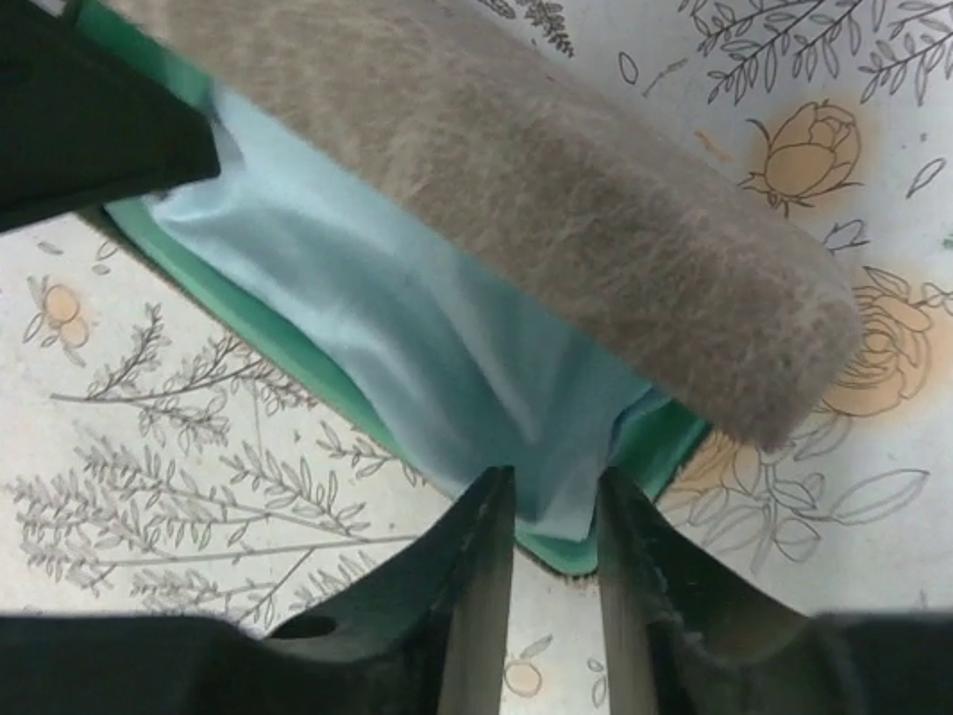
Query: On which side, left or right, of the fingers is the light blue cloth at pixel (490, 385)? Use a full sentence.
Result: With the gripper as reference, the light blue cloth sits to the left.
Query: Compute the distance along the gripper's forward axis from the finger tips to the light blue cloth. Use a full sentence.
Result: The forward distance from the fingertips along the approach axis to the light blue cloth is 14 millimetres.
